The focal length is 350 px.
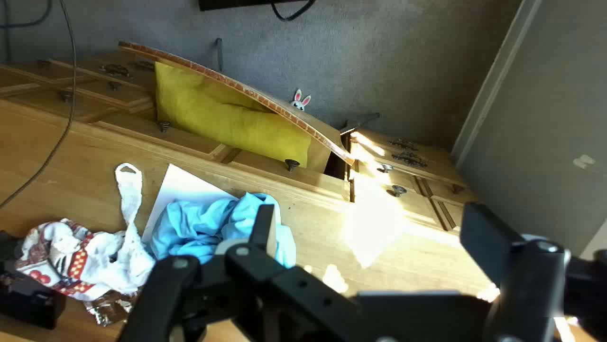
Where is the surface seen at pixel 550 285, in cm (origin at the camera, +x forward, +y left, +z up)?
(9.0, -6.3, -2.9)

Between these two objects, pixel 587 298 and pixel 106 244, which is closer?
pixel 587 298

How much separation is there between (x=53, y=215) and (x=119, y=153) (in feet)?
0.839

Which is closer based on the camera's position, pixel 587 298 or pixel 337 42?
pixel 587 298

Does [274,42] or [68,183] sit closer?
[68,183]

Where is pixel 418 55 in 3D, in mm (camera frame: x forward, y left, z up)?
(1346, -436, 453)

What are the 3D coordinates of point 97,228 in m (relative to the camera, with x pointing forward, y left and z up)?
(0.833, 0.496, -0.134)

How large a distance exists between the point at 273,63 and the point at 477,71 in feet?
2.637

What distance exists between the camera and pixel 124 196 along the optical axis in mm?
786

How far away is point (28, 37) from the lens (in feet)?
4.940

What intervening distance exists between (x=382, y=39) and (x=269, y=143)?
754mm

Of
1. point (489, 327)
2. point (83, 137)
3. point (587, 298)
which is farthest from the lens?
point (83, 137)

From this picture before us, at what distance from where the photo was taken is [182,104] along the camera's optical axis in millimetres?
879

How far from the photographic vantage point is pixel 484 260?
14.1 cm

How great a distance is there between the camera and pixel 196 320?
0.365 feet

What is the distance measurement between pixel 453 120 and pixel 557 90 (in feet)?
1.984

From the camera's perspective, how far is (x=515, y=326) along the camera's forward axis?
0.241 ft

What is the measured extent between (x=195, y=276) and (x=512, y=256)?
10.8 cm

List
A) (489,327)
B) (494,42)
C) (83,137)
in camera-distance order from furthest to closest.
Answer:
(494,42), (83,137), (489,327)

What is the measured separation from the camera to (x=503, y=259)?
5.04 inches

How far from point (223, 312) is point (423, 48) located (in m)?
1.409

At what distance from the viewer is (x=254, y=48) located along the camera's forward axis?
1429 mm

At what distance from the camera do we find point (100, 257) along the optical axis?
813 millimetres
